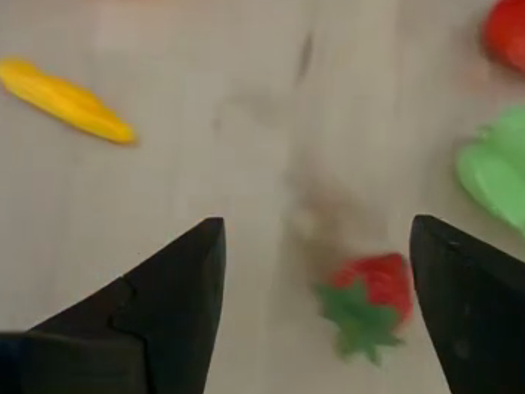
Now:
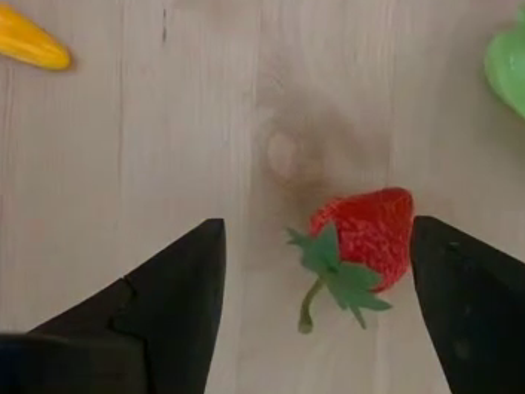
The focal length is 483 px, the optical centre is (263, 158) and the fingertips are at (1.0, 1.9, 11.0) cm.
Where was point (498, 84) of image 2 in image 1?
[474, 177]
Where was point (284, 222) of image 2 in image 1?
[308, 278]
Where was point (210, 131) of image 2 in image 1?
[248, 202]
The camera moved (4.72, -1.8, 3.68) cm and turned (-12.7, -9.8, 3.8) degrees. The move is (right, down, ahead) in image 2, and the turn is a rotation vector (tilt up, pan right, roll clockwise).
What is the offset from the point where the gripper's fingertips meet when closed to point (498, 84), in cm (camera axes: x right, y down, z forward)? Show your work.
Same point in image 1: (474, 177)
Lens distortion: small
With the camera's turn undone = (474, 177) rotated by (12.7, 9.8, -3.8) degrees = (585, 46)
Shift in x = 585 - 498 = 87 px
Pixels from centre = 585 - 263 = 322 px
Depth = (focal length · move right - pixels from centre · move ahead) / shift = (483 · 4.72 - 322 · 3.68) / 87 = (2279.76 - 1184.96) / 87 = 1094.8 / 87 = 12.6 cm
Right of the camera = (x - centre x) · depth / focal length = (498 - 263) · 12.6 / 483 = 6.1 cm
Down from the camera = (y - centre y) · depth / focal length = (84 - 158) · 12.6 / 483 = -1.9 cm
From the fingertips = (right, down, depth) - fingertips = (6.1, -1.9, 12.6) - (1.0, 1.9, 11.0) = (5.1, -3.8, 1.6) cm
If I closed now, would that point be between the fingertips? no
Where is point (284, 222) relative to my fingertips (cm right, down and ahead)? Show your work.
Same point in image 1: (308, 278)
Lens distortion: small
With the camera's turn undone = (308, 278) rotated by (12.7, 9.8, -3.8) degrees = (396, 164)
Shift in x = 396 - 284 = 112 px
Pixels from centre = 396 - 263 = 133 px
Depth = (focal length · move right - pixels from centre · move ahead) / shift = (483 · 4.72 - 133 · 3.68) / 112 = (2279.76 - 489.44) / 112 = 1790.32 / 112 = 16.0 cm
Right of the camera = (x - centre x) · depth / focal length = (284 - 263) · 16.0 / 483 = 0.7 cm
Down from the camera = (y - centre y) · depth / focal length = (222 - 158) · 16.0 / 483 = 2.1 cm
From the fingertips = (right, down, depth) - fingertips = (0.7, 2.1, 16.0) - (1.0, 1.9, 11.0) = (-0.3, 0.2, 5.0) cm
If I closed now, would that point be between the fingertips? no
